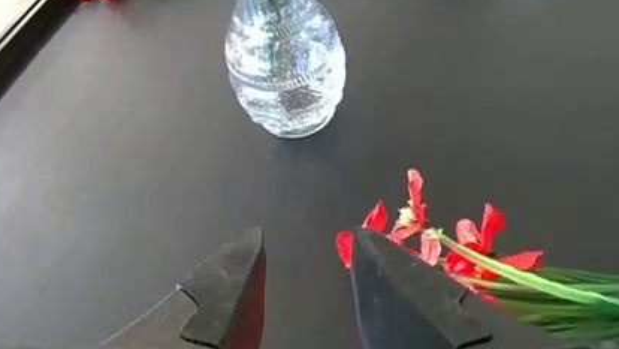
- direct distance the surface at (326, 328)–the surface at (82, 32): 366 mm.
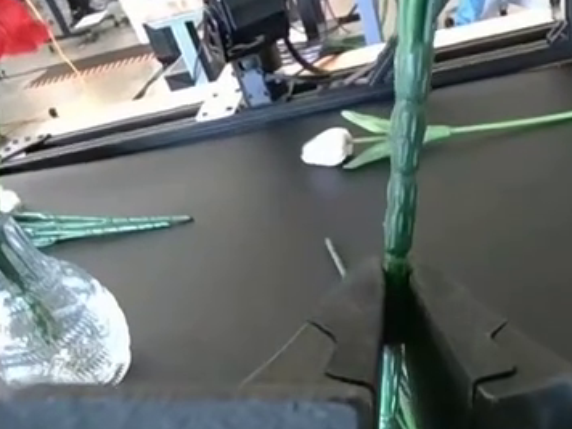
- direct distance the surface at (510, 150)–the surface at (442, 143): 62 mm.
